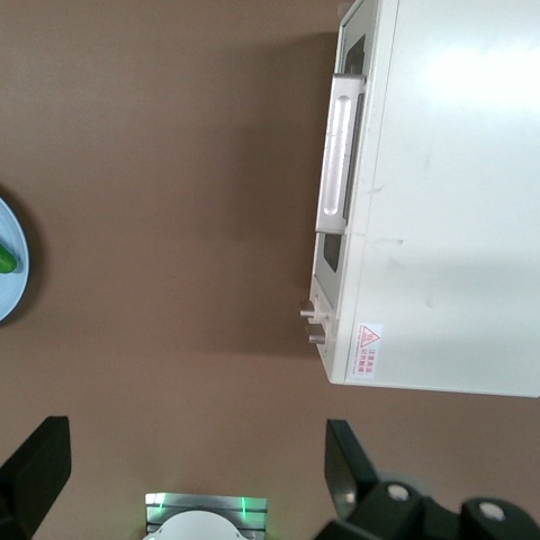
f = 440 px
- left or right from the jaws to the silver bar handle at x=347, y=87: right
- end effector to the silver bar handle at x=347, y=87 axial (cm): 22.6
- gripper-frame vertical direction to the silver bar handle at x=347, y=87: up
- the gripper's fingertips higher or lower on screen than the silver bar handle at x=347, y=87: lower
